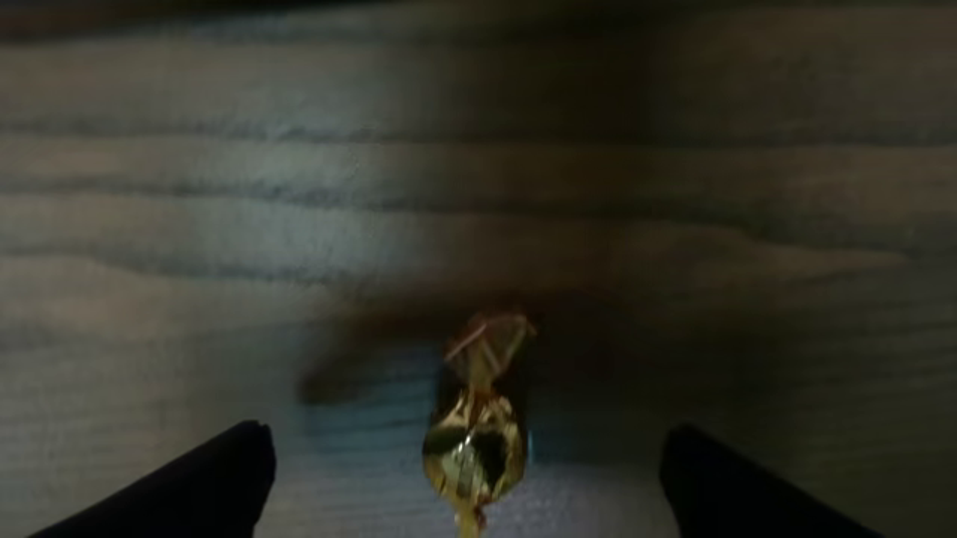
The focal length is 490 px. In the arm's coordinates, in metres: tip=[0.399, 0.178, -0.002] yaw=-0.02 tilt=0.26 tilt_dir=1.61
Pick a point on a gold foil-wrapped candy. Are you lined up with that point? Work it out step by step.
Gold foil-wrapped candy: pixel (473, 449)
Where the gripper would land: (477, 423)
Error right in the picture ≈ 0.000 m
Error up in the picture ≈ -0.005 m
Picture right, in the arm's axes = (cos(yaw), sin(yaw)) = (cos(-0.02), sin(-0.02)) = (1.000, -0.020)
Picture up, in the arm's axes = (-sin(yaw), cos(yaw)) = (0.020, 1.000)
Move = error right × picture right + error up × picture up = 0.000 × (1.000, -0.020) + (-0.005) × (0.020, 1.000) = (0.000, -0.005) m
Goal = tip + move = (0.399, 0.178) + (0.000, -0.005) = (0.399, 0.173) m
Distance to move = √(0.000² + (-0.005)²) = 0.005 m
Lined up (within 0.02 m)? 0.005 < 0.02, so yes
